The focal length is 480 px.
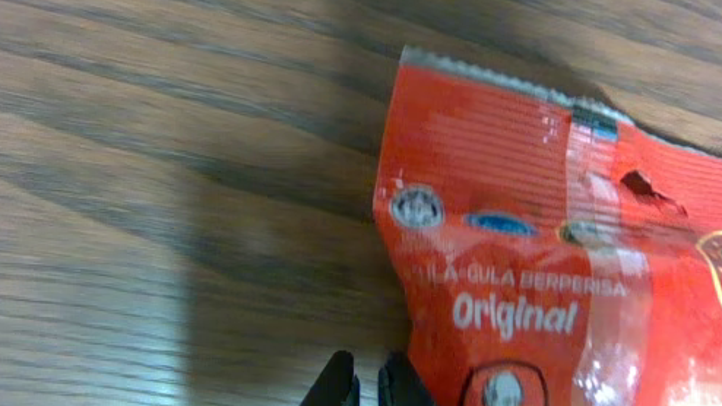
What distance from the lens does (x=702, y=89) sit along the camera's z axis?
118 millimetres

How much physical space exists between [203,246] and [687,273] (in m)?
0.10

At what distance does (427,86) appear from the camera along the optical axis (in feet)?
0.35

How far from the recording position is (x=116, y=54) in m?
0.10

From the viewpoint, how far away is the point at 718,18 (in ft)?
0.39

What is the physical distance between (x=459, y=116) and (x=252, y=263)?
0.187 ft

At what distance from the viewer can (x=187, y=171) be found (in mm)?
107

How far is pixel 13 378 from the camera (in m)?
0.10

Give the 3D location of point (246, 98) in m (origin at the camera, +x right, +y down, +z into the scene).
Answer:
(-0.026, -0.024, 0.108)

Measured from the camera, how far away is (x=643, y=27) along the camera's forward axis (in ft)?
0.38

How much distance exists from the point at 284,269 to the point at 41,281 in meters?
0.05

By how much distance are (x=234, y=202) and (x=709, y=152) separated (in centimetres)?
11.7

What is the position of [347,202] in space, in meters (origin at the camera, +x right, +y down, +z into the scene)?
(-0.003, 0.000, 0.110)

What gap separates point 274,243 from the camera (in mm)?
109

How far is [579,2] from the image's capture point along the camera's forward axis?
114mm

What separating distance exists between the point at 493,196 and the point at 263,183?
0.05m

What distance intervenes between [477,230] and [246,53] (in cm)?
6.4

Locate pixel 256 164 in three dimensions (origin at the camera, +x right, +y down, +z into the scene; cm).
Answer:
(-2.4, -0.9, 10.8)
